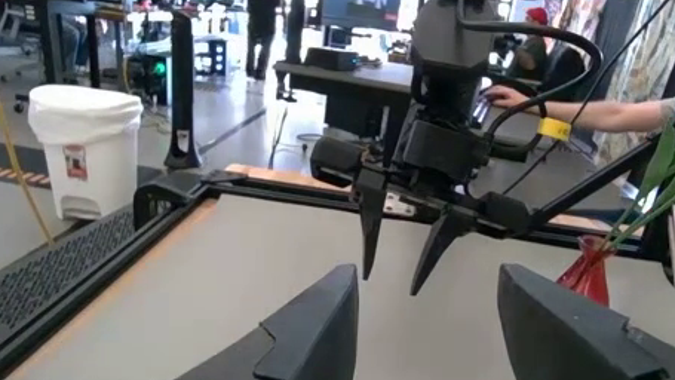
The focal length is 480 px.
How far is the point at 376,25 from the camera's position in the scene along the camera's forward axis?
1.442m

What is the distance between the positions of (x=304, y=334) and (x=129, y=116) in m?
2.456

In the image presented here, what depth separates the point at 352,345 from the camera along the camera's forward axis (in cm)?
9.6

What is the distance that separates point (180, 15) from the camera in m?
3.047

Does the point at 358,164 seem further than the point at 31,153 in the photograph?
No

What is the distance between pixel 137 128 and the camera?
2421 millimetres

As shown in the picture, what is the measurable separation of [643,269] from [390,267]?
1.301 feet

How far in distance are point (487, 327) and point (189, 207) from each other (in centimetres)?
44.2

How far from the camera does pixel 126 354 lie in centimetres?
43.1

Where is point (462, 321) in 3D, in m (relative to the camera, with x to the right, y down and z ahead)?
(0.138, 0.145, 0.513)

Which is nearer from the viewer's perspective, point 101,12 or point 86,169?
point 86,169

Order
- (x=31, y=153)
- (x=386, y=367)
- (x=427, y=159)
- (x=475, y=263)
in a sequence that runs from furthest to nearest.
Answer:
(x=31, y=153) > (x=475, y=263) > (x=386, y=367) > (x=427, y=159)

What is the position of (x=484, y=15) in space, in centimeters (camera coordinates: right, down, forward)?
(11.0, -12.9, 35.2)

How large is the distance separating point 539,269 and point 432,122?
0.360 metres

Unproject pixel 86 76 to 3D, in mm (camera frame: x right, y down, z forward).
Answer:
(-2008, -912, 4132)

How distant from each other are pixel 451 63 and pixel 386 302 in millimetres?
296

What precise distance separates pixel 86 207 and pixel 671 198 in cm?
249.1

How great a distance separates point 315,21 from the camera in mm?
1265

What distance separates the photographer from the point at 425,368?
1.434ft

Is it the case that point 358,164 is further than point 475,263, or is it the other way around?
point 475,263

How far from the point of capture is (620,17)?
4.062 metres

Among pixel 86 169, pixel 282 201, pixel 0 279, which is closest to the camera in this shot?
pixel 282 201

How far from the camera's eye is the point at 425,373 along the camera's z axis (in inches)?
16.95
